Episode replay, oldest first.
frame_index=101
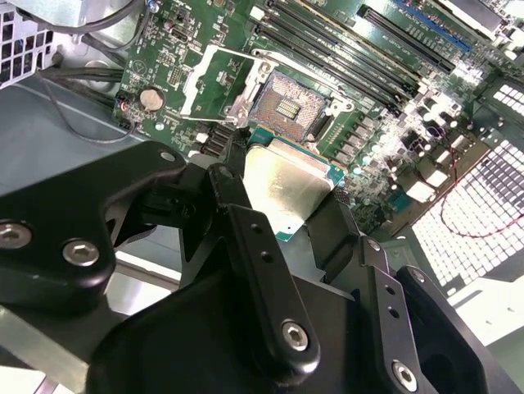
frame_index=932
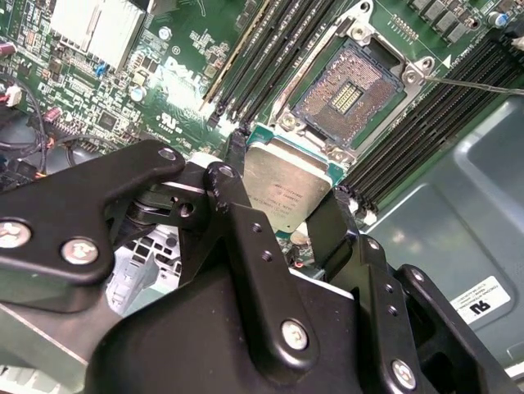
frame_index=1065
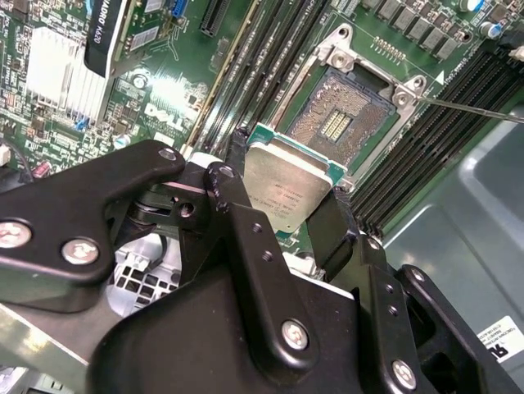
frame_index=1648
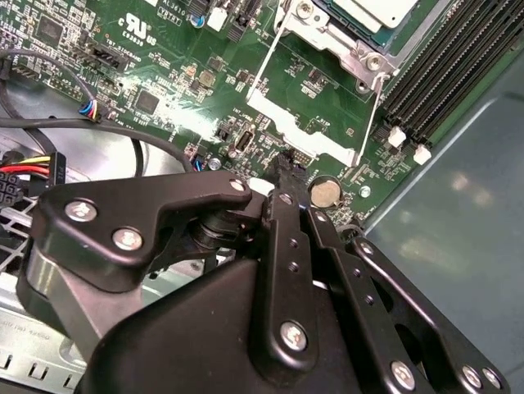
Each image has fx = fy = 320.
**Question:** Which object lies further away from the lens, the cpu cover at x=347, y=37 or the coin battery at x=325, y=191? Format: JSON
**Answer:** {"answer": "coin battery"}

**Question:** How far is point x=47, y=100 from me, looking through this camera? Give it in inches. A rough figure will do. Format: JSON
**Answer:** {"answer_in": 8}

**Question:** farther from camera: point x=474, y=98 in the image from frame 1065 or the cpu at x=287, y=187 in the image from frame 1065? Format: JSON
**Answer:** {"answer": "point x=474, y=98 in the image from frame 1065"}

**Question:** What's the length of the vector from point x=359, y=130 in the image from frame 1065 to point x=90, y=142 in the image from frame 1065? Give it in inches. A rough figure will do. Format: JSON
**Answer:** {"answer_in": 7}

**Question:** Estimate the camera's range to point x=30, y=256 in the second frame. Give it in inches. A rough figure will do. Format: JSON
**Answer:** {"answer_in": 2}

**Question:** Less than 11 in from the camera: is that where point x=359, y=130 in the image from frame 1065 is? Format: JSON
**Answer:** {"answer": true}

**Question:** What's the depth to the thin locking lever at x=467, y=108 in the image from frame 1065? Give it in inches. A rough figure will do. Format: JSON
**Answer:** {"answer_in": 6}

